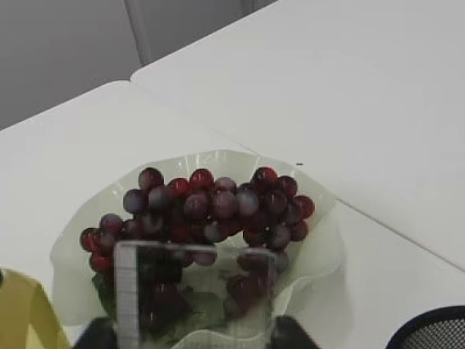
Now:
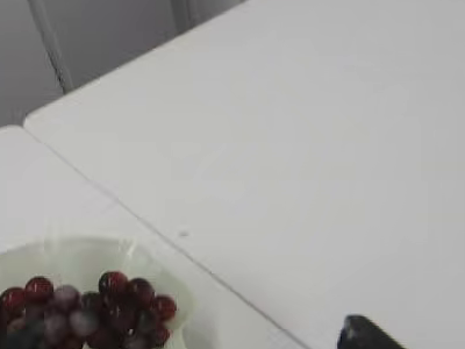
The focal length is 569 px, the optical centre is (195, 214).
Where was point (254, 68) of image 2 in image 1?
[347, 33]
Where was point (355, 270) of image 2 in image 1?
out of view
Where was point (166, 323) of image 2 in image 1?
[306, 221]
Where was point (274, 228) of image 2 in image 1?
[386, 159]
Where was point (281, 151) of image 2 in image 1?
[385, 99]
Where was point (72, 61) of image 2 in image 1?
[149, 39]
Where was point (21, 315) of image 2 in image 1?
[190, 198]
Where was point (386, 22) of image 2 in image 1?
out of view
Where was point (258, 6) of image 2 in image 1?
out of view
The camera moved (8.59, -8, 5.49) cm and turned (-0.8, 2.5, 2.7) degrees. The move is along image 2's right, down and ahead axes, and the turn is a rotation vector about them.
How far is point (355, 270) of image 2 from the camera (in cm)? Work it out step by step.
Same point in image 1: out of view, so can't triangulate
Estimated depth ≈ 44.1 cm
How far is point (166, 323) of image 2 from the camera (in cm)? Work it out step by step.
Same point in image 1: (306, 221)
Lens distortion: small
Corrected for the turn = (306, 221) rotated by (0.8, -2.5, -2.7) degrees = (280, 208)
Disparity in y = 208 - 323 = -115 px
Pixels from centre = 208 - 214 = -6 px
Depth = (focal length × move down - pixels from centre × move ahead) / disparity = (569 × (-8) - (-6) × 5.49) / (-115) = (-4552 - (-32.94)) / (-115) = -4519.06 / (-115) = 39.3 cm
